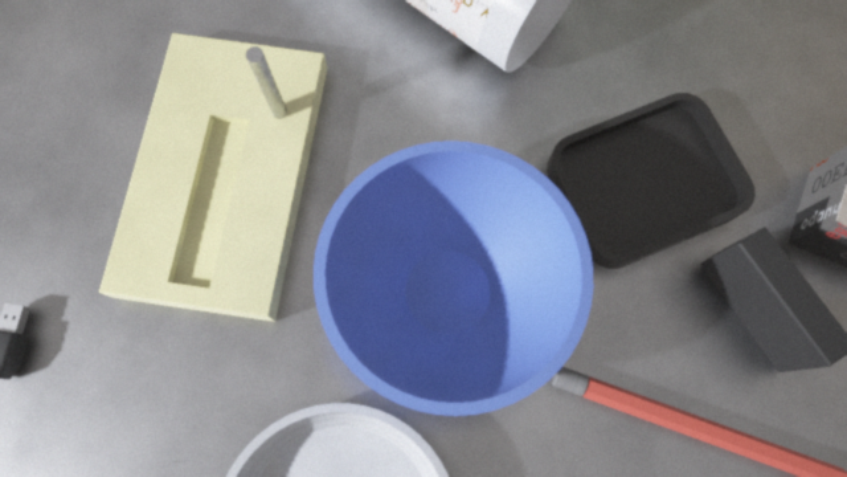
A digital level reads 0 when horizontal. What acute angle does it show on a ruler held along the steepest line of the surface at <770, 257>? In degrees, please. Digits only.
0

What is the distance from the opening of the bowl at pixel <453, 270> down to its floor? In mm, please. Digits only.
43

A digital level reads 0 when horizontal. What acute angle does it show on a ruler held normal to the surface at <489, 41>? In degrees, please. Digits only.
5

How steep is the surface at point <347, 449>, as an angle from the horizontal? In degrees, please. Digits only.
0

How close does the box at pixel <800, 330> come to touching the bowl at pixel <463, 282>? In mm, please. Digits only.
63

